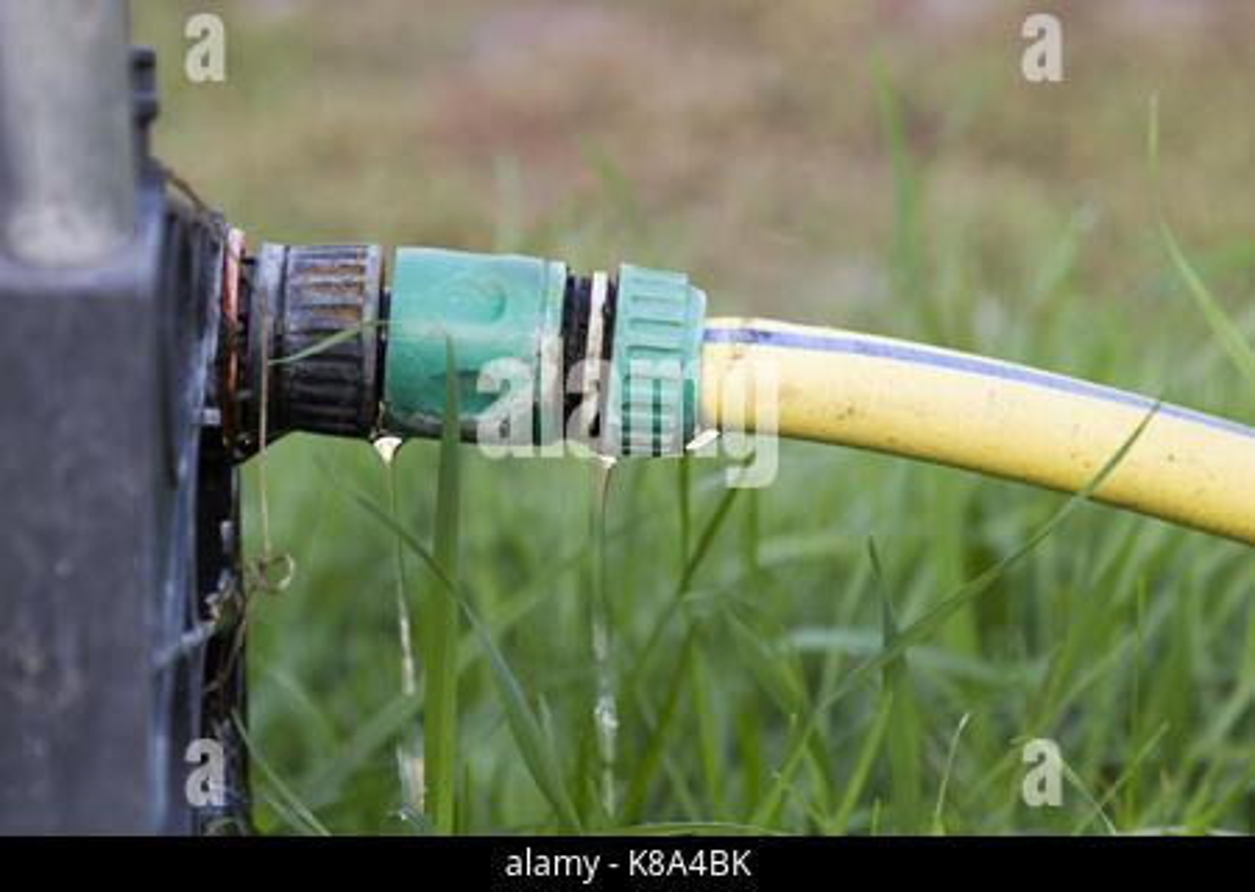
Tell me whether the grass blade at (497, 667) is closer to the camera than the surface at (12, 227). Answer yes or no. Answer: no
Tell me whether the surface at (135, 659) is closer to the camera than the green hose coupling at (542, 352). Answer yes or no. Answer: yes
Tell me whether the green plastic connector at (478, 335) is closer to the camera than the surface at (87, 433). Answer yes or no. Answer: no
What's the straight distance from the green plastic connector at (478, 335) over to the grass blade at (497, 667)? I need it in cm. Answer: 6.2
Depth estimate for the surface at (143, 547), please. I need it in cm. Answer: 32.0
